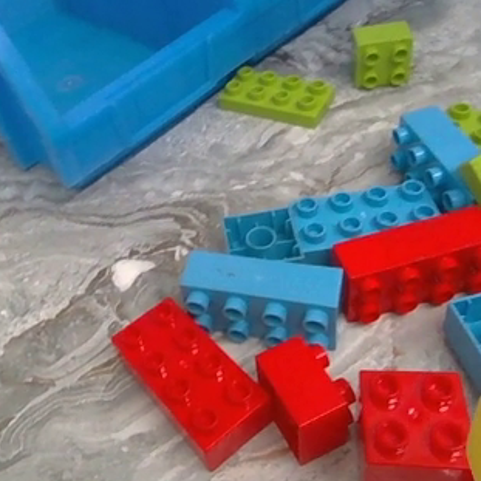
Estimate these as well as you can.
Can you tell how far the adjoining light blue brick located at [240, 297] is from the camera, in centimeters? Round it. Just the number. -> 24
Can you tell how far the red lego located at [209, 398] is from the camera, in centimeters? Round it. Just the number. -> 23
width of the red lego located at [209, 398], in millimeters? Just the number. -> 30
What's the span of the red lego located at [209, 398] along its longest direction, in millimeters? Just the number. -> 64
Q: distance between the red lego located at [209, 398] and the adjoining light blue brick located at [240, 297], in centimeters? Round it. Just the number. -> 4
